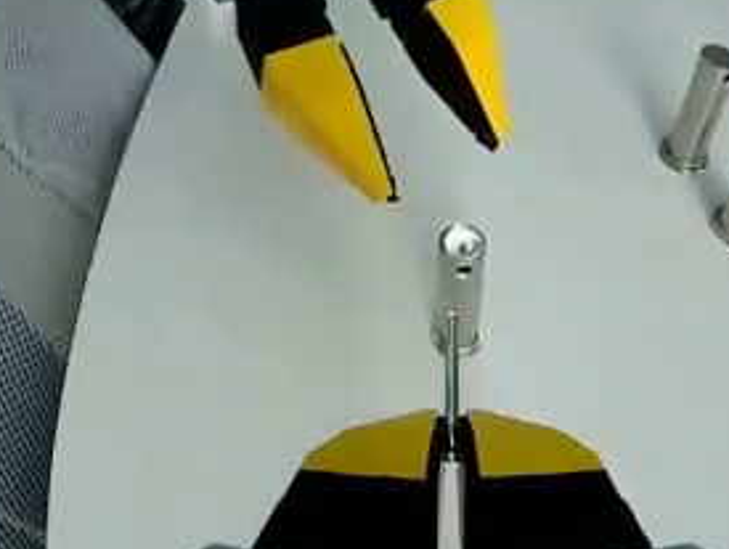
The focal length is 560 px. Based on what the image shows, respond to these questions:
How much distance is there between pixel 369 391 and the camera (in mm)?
202

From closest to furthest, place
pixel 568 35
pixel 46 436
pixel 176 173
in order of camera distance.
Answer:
pixel 46 436
pixel 176 173
pixel 568 35

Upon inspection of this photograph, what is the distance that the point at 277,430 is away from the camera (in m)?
0.196

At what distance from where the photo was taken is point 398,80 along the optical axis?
30.0 centimetres

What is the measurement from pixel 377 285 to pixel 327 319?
0.082ft

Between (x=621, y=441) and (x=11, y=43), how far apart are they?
1.140 ft

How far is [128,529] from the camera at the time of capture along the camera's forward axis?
177mm

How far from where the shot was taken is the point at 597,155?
25.4 cm

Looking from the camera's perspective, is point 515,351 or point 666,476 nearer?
point 666,476

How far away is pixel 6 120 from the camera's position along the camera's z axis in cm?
24.9

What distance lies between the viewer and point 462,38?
5.89 inches

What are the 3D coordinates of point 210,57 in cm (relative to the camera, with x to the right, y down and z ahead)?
(-10.2, -13.6, 33.4)

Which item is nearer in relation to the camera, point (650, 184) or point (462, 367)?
point (462, 367)

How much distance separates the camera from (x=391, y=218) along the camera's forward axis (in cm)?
24.5

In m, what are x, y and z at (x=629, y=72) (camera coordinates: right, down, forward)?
(0.155, -0.114, 0.287)

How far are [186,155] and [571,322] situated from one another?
0.205 metres

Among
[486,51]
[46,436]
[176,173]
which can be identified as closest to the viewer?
[486,51]

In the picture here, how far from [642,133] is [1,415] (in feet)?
1.122

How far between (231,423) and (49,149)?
7.37 inches

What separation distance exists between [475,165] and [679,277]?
10.8 centimetres

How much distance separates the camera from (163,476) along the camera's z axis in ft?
0.619

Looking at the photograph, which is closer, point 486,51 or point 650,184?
point 486,51

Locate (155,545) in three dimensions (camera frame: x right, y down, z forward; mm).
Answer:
(-75, 99, 174)
